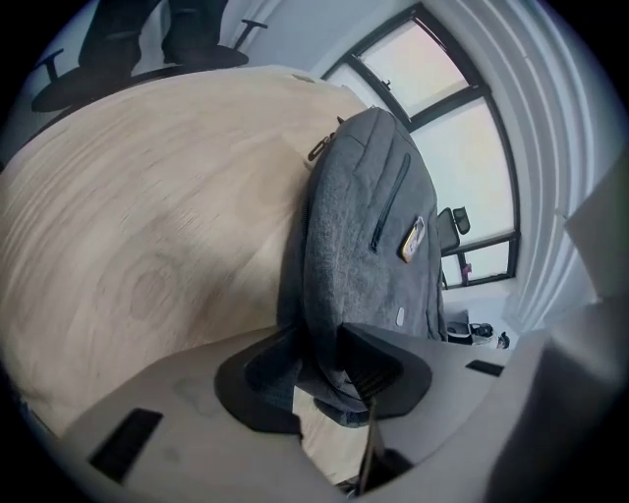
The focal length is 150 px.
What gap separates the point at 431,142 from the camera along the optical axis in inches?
38.40

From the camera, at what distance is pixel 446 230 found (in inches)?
50.74

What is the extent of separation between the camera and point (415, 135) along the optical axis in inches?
39.45

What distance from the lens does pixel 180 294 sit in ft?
0.25

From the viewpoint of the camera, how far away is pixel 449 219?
124.0cm

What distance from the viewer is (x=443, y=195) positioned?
4.093 feet

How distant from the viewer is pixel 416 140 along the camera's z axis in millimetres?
1036

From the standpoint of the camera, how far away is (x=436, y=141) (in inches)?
37.22
